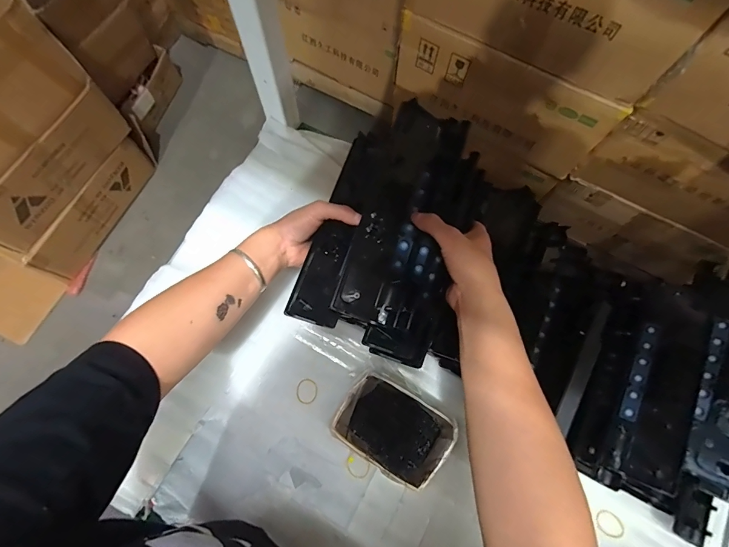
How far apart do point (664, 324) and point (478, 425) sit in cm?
32.8

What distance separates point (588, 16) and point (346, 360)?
761mm

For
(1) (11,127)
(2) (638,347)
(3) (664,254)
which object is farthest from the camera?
(3) (664,254)

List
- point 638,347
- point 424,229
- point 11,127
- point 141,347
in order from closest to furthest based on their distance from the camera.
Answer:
1. point 141,347
2. point 424,229
3. point 638,347
4. point 11,127

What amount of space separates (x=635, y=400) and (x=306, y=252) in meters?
0.435

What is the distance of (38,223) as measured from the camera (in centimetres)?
111.6

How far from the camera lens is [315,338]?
1.691ft

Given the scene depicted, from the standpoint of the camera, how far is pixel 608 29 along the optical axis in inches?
26.92

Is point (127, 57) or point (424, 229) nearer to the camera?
point (424, 229)

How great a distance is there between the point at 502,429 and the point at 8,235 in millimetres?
1386

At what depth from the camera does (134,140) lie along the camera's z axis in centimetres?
132.0

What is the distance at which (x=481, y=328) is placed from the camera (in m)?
0.320

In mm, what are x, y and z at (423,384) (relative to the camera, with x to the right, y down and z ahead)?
(79, 150, 497)

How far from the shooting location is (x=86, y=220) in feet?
4.173

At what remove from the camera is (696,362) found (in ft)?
1.411

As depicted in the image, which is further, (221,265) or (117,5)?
(117,5)

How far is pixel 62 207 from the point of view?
3.828 ft

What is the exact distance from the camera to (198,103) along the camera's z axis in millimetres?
1630

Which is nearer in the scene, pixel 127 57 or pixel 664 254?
pixel 664 254

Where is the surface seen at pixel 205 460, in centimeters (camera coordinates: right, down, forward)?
(-20.3, 23.9, 47.1)

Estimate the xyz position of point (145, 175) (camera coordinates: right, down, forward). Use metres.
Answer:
(-0.846, -0.380, 1.426)

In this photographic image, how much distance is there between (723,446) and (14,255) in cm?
163.9

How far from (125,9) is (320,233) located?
145.1cm
